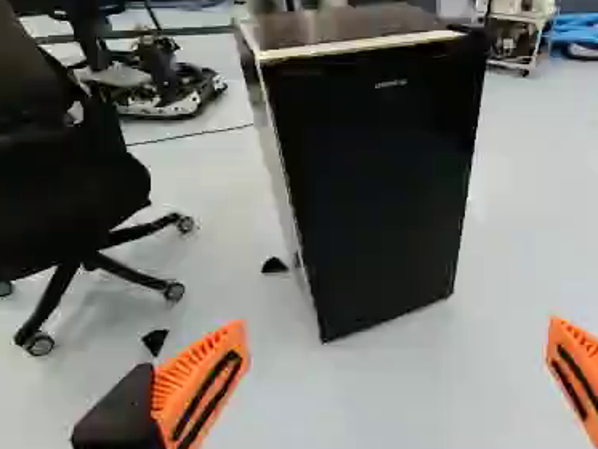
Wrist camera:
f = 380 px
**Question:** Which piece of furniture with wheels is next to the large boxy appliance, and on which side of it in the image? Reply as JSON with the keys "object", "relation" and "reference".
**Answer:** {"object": "office chair", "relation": "next to, on the left of", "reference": "black fridge"}

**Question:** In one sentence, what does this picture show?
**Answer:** It shows a robot gripper's view of a small black fridge standing on a light floor beside a black office chair.

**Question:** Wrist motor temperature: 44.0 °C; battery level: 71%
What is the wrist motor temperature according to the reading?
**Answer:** The wrist motor temperature is 44.0 °C.

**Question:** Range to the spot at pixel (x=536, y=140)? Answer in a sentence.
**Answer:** Along the camera's viewing axis, the spot at pixel (x=536, y=140) is 194.2 cm out.

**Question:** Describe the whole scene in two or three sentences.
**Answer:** A small black fridge with a brown top stands on a pale, shiny floor, with a black wheeled office chair to its left. Orange gripper fingers reach in from the bottom left and the right edge of the picture. Various pieces of equipment are visible in the background.

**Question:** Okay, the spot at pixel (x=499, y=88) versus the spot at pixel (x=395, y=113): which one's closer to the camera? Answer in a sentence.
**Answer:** Of the spot at pixel (x=499, y=88) and the spot at pixel (x=395, y=113), the shallower in depth is the spot at pixel (x=395, y=113).

